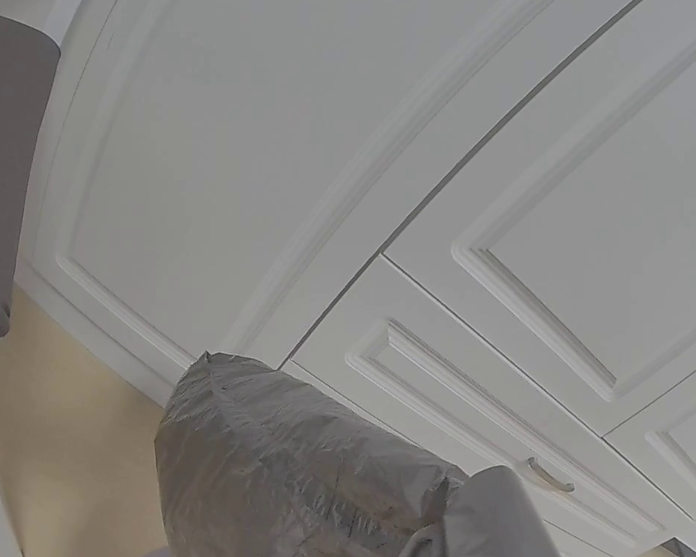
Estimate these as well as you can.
The surface at (394, 119) or the surface at (603, 505), which one's closer?
A. the surface at (394, 119) B. the surface at (603, 505)
A
The surface at (339, 8) or the surface at (686, 417), which one's closer?
A. the surface at (339, 8) B. the surface at (686, 417)
A
In this picture, how far from the camera is the surface at (571, 335)?
A. 9.8 inches B. 14.8 inches
B
How far are the surface at (339, 8) and the surface at (638, 383) from each other?
A. 73.1 inches B. 11.0 inches C. 20.7 inches D. 38.8 inches
C
How far is it from the surface at (603, 505) over to the surface at (571, 335)?
A. 1.5 inches B. 6.7 inches C. 14.2 inches D. 3.2 inches
C
Find the depth of the surface at (464, 177).
A. 27.9 inches B. 13.6 inches
B
What's the camera depth reading for the surface at (638, 383)?
A. 22.0 inches B. 14.7 inches C. 32.9 inches
B
Please give distance of the surface at (464, 177) from the surface at (686, 417).
A. 36.0 inches B. 144.3 inches C. 18.0 inches D. 72.1 inches
C
